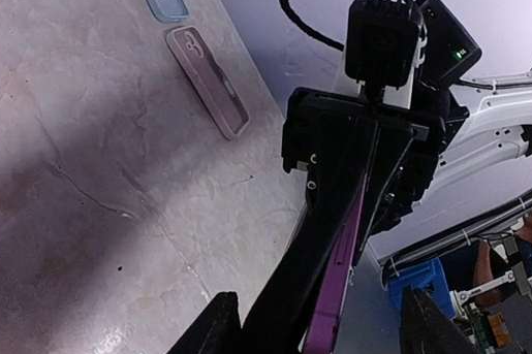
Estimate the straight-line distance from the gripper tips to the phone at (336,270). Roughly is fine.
1 centimeter
